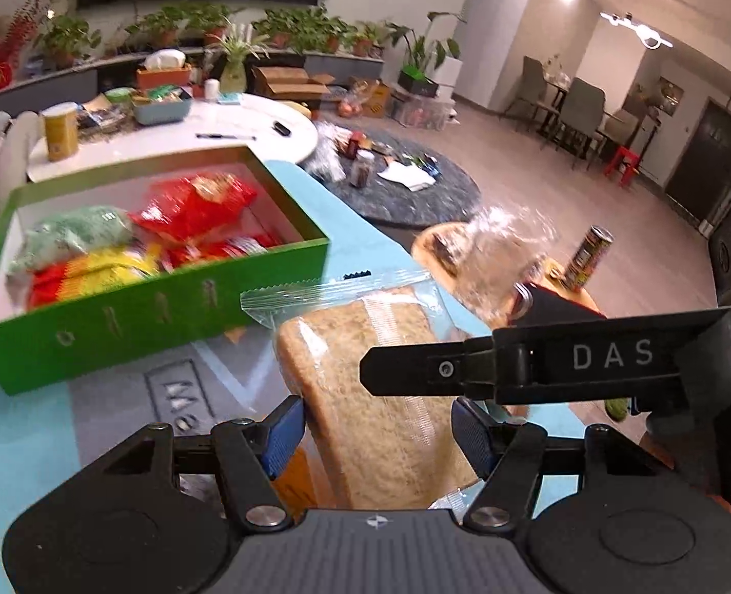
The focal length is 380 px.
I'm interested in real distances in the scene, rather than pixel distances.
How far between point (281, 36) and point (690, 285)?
3506 millimetres

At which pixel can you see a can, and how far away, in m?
[590, 256], 0.618 m

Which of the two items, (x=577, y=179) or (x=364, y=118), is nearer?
(x=364, y=118)

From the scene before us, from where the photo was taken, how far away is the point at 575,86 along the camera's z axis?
2.903 meters

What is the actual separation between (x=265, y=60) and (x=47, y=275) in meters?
2.324

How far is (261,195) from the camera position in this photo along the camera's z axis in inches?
14.32

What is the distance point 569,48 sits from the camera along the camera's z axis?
3.713 m

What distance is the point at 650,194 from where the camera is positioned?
410.1cm

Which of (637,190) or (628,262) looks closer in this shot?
(628,262)

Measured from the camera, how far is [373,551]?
5.0 cm

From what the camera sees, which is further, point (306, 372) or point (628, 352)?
point (306, 372)

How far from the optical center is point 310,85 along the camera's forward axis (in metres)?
2.021

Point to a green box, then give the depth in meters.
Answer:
[136,310], 0.215 meters

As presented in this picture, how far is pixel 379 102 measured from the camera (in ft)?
8.124

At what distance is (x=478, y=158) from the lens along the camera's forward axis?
100.06 inches

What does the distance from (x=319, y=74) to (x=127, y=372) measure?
246.1cm

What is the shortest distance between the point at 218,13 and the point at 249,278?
2320 mm

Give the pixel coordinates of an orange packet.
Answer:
[295, 479]

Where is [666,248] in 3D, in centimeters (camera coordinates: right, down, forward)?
(272.7, -48.5, 269.7)

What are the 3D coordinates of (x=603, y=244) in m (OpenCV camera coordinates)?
(0.431, -0.101, 0.600)
